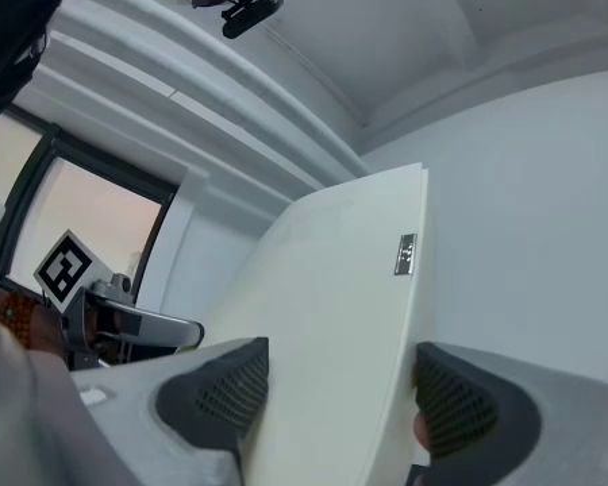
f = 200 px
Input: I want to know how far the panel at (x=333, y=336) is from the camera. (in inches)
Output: About 3.9 in.
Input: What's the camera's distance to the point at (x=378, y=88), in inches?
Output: About 72.8 in.
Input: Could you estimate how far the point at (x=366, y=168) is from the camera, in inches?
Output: About 46.1 in.
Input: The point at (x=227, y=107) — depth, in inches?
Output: About 34.8 in.
